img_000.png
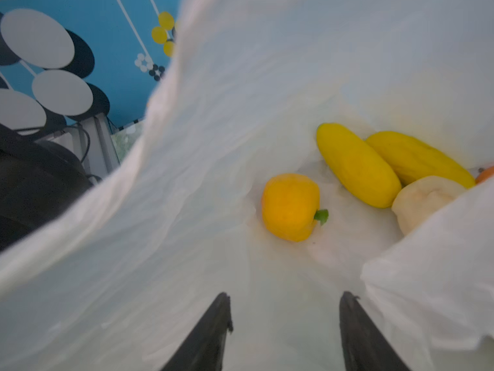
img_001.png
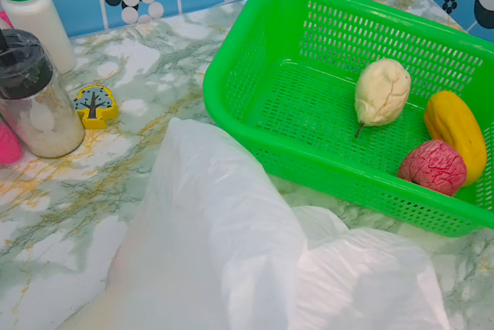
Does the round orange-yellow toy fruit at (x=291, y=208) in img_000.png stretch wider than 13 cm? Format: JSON {"result": false}
